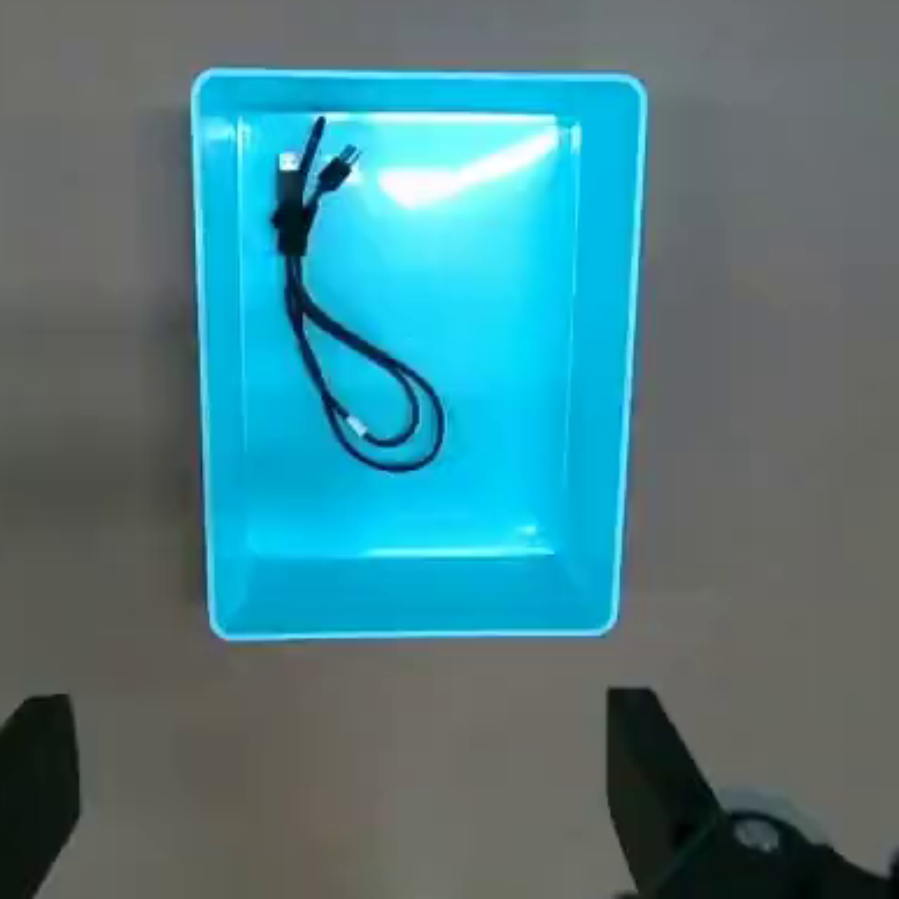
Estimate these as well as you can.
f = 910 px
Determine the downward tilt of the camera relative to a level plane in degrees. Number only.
74
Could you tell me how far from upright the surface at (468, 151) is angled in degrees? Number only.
90
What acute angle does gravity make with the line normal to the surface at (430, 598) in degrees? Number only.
85
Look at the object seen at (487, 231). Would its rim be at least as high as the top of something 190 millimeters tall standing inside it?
No.
